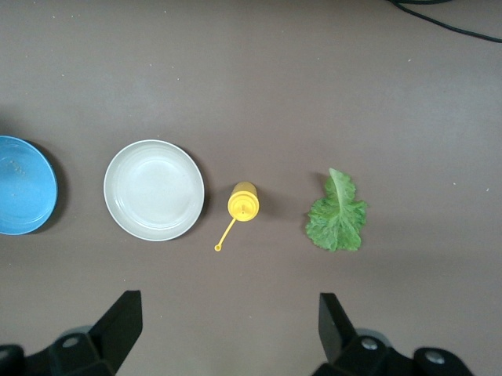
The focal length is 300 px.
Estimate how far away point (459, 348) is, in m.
0.627
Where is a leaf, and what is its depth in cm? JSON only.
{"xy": [337, 215], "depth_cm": 57.8}
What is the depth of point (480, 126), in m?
0.565
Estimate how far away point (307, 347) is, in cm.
64.3
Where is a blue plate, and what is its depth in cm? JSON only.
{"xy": [28, 184], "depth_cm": 61.0}
